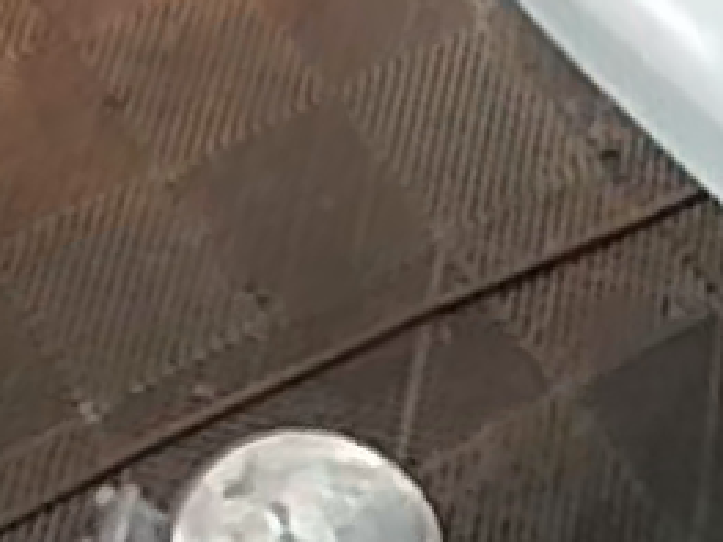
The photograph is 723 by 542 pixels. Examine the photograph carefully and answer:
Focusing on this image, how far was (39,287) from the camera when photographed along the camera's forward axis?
1.77 metres

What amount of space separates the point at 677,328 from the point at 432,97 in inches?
14.13

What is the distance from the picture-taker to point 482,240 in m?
1.87

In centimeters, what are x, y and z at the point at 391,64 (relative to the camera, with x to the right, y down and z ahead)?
(3.0, -21.6, 196.9)

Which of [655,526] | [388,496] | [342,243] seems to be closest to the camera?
[388,496]

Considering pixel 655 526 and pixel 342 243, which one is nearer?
pixel 655 526

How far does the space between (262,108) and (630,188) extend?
381 mm

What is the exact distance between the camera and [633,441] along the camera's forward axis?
5.705 ft

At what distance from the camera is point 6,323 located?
1750 mm

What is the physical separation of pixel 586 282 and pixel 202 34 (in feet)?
1.55

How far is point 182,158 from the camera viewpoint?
1.86 meters

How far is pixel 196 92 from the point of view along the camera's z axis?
1.90 metres

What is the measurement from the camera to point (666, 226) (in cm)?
187.7

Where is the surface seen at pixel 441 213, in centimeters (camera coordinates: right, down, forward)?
(7.9, -5.8, 188.9)

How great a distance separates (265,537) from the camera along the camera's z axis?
1.712 feet

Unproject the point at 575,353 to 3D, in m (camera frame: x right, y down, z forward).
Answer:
(0.203, 0.080, 1.805)

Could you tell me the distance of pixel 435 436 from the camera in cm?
175.9

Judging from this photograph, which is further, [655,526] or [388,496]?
[655,526]

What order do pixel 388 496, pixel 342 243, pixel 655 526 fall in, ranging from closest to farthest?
1. pixel 388 496
2. pixel 655 526
3. pixel 342 243

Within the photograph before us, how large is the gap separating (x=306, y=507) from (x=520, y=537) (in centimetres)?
117.2

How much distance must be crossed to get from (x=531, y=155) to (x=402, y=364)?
0.875 feet

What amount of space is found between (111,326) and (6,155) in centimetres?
20.0
